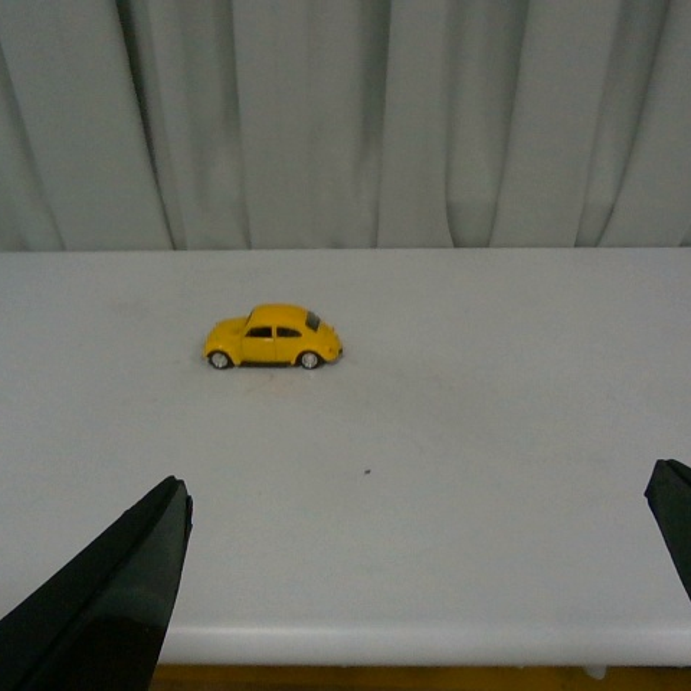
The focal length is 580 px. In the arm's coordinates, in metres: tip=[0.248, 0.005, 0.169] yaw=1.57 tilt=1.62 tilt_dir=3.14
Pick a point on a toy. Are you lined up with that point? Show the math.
Toy: at (279, 334)
Going straight down, the gripper lands: below the picture
Offset right in the picture ≈ -0.068 m
Offset up in the picture ≈ 0.339 m
Picture right, in the arm's axes = (cos(yaw), sin(yaw)) = (cos(1.57), sin(1.57)) = (0.001, 1.000)
Picture up, in the arm's axes = (-sin(yaw), cos(yaw)) = (-1.000, 0.001)
Move = offset right · picture right + offset up · picture up = -0.068 · (0.001, 1.000) + 0.339 · (-1.000, 0.001) = (-0.339, -0.068) m
Target = tip + move = (0.248, 0.005) + (-0.339, -0.068) = (-0.091, -0.063) m
Distance to move = √((-0.339)² + (-0.068)²) = 0.346 m
Lined up (within 0.02 m)? 0.346 ≥ 0.02, so no
